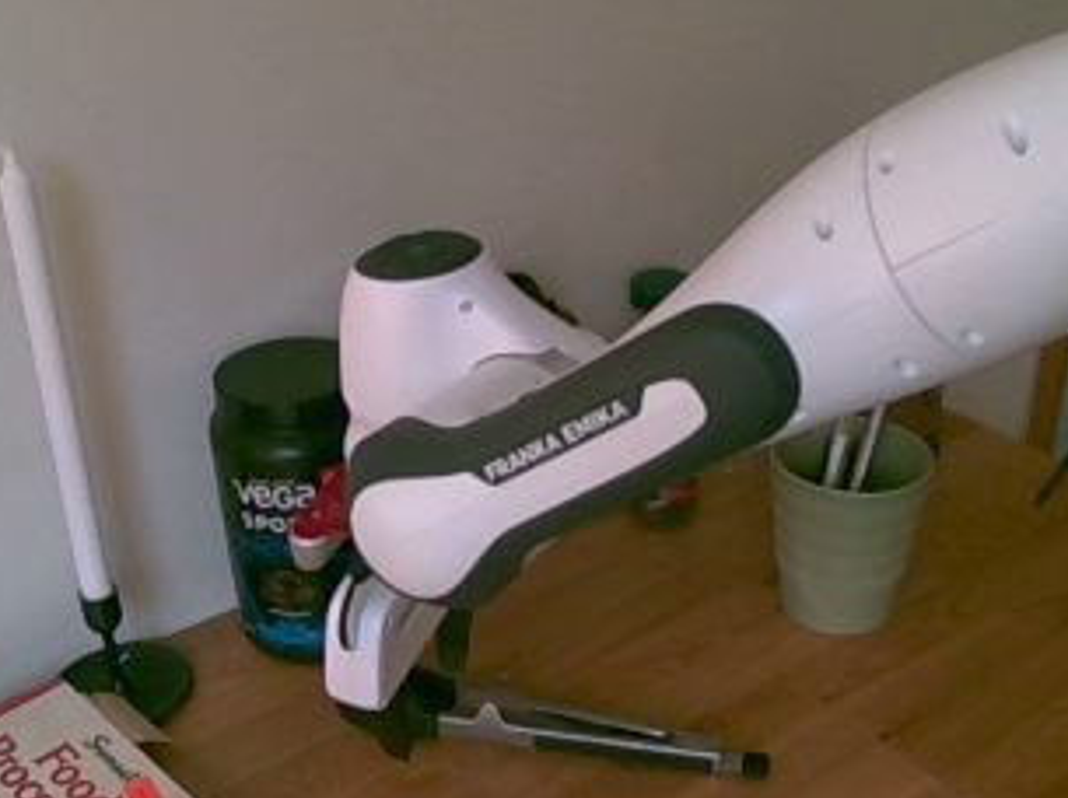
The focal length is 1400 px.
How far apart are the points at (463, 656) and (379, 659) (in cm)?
17.9
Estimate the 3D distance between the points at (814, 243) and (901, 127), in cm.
5.3
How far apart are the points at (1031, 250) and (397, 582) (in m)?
0.331
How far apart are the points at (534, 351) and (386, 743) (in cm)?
31.9
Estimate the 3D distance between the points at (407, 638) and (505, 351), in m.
0.202
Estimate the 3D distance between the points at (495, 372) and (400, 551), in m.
0.109
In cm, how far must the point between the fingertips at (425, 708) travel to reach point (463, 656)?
4.5
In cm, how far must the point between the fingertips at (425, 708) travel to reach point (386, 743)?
5.1
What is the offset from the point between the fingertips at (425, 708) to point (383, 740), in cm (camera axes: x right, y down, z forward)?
-2.4, 1.3, -4.5
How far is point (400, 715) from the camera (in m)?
0.875
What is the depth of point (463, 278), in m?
0.723
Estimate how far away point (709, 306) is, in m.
0.556
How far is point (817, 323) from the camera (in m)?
0.543
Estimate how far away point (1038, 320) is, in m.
0.514
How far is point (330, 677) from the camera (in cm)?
80.9
